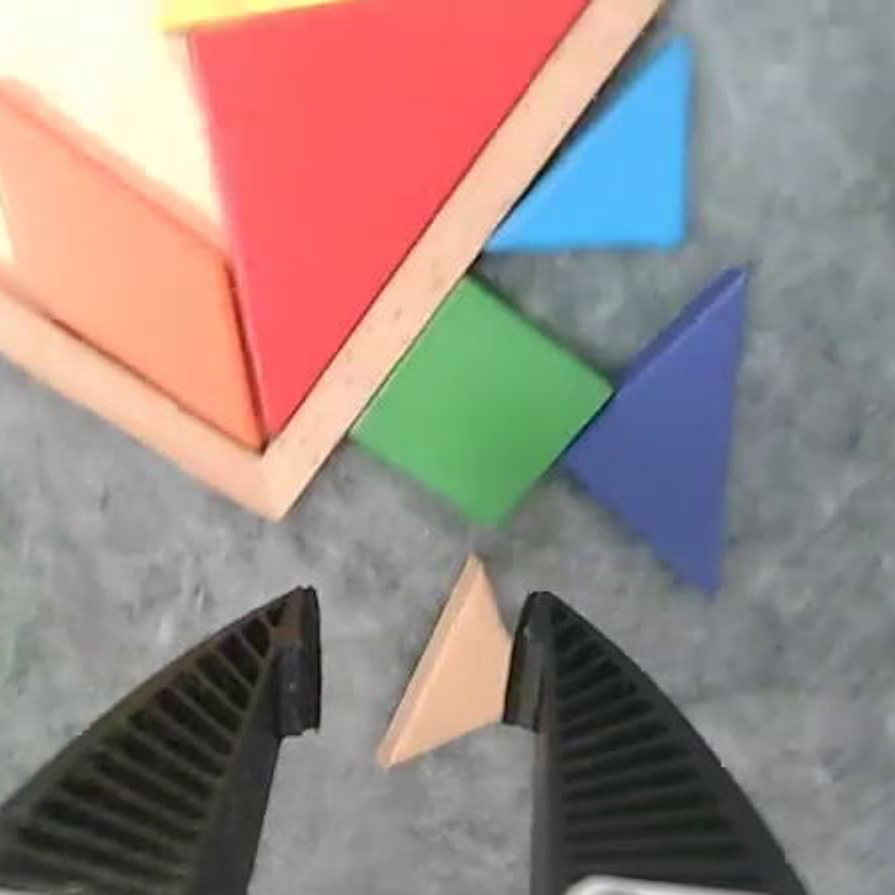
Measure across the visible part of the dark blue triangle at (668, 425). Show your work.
Real size ≈ 2.8 cm
Edges: (594, 418), (731, 431)
Size in the image = √((731 - 594)² + (431 - 418)²) = 138 px
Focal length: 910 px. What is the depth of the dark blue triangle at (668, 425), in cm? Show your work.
Depth = focal length × real size / size in the image = 910 × 2.8 / 138 = 18.5 cm
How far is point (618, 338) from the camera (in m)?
0.176
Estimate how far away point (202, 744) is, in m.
0.096
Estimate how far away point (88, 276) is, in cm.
15.8
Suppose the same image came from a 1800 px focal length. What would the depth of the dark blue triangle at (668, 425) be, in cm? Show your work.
Depth = focal length × real size / size in the image = 1800 × 2.8 / 138 = 36.5 cm
